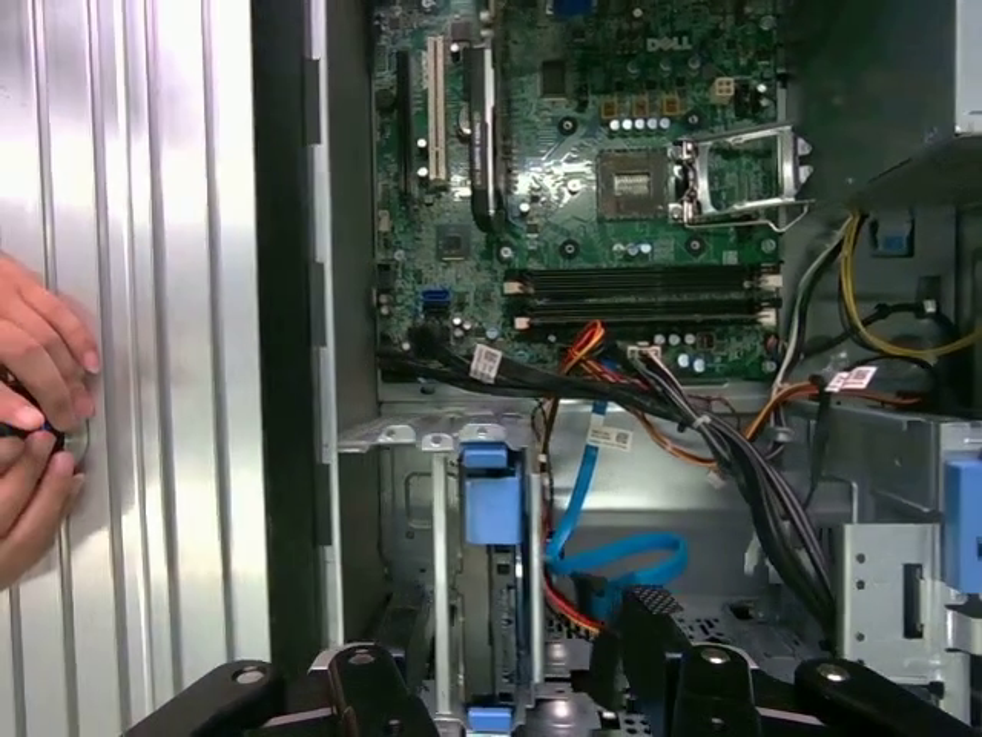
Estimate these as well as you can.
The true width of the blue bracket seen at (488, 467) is 23 millimeters.
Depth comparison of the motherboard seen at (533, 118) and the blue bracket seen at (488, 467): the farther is the motherboard.
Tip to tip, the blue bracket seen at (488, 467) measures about 40 millimeters.
